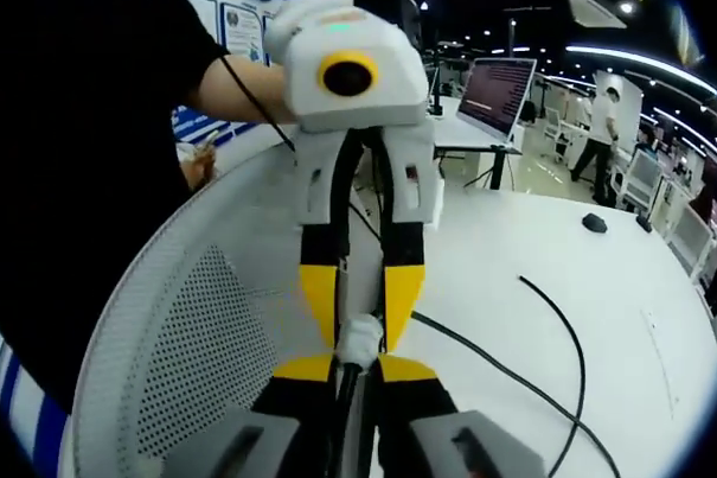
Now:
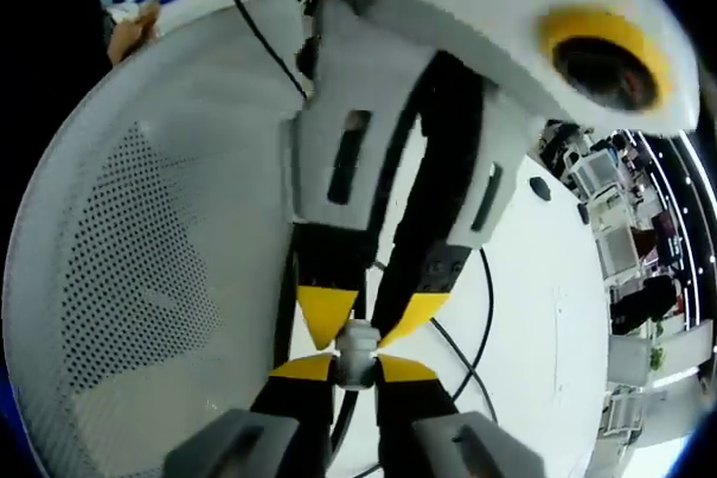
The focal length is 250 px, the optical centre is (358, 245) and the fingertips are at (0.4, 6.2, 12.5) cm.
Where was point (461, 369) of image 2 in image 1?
[565, 423]
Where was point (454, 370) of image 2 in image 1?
[556, 427]
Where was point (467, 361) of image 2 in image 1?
[569, 414]
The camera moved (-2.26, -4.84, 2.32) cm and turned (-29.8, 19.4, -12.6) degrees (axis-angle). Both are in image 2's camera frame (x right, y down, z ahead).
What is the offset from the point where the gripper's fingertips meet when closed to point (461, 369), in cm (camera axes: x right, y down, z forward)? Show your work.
In image 1: (565, 423)
Lens distortion: too large to triangulate
Depth by eye ~ 30.3 cm
Right of the camera ~ 14.7 cm
Down from the camera ~ 17.6 cm
From the fingertips = (right, down, depth) - fingertips = (14.7, 17.6, 30.3) - (0.4, 6.2, 12.5) = (14.3, 11.4, 17.8) cm
Between the fingers? no
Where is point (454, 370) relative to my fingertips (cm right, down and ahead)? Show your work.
In image 1: (556, 427)
Lens distortion: too large to triangulate
Depth by eye ~ 29.9 cm
Right of the camera ~ 13.4 cm
Down from the camera ~ 17.4 cm
From the fingertips = (right, down, depth) - fingertips = (13.4, 17.4, 29.9) - (0.4, 6.2, 12.5) = (13.0, 11.2, 17.4) cm
Between the fingers? no
